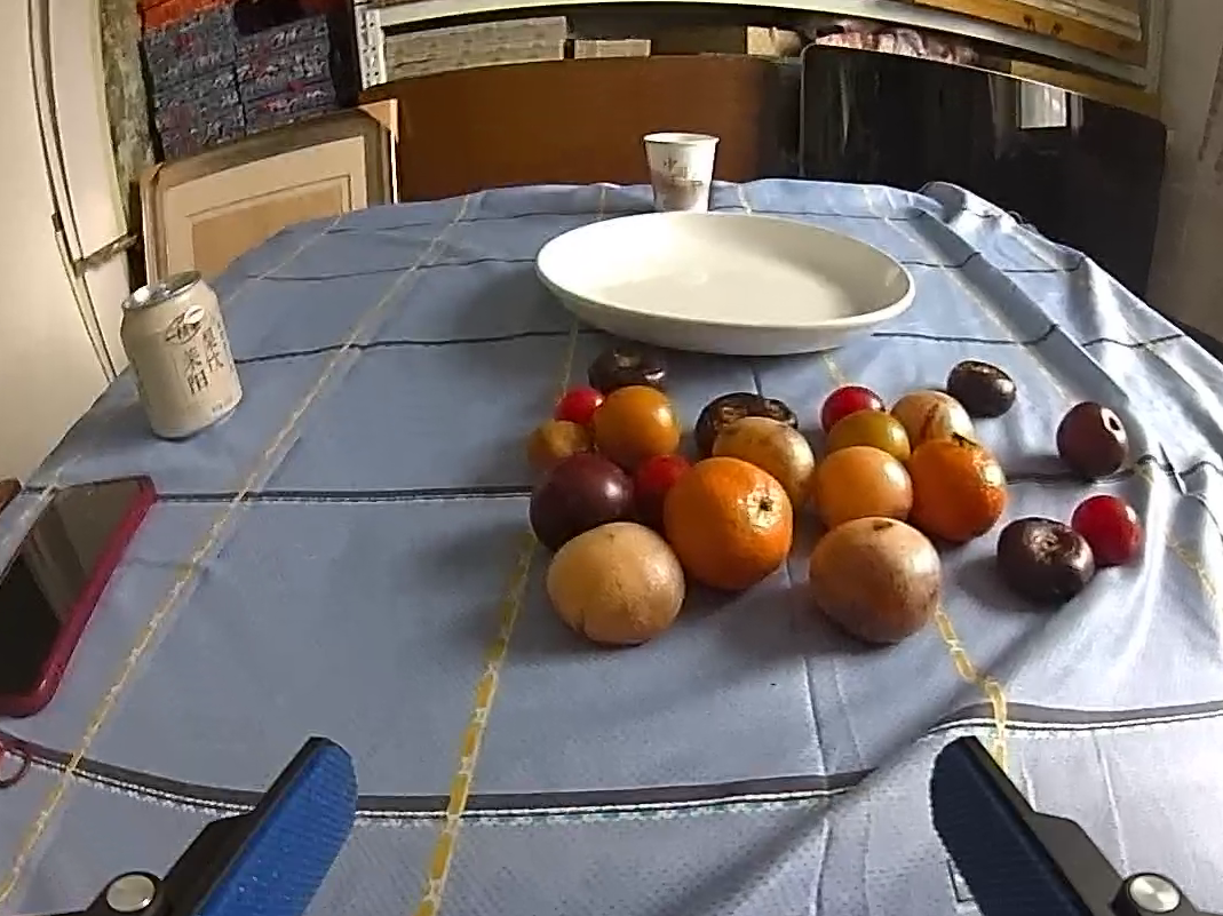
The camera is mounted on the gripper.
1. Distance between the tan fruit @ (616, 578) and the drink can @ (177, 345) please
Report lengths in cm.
30.3
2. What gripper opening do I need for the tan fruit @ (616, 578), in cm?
4.4
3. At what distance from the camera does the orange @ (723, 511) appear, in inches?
9.3
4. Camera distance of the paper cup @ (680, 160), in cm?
61.6
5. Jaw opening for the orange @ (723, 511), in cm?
4.5
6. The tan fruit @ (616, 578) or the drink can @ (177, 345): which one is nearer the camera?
tan fruit
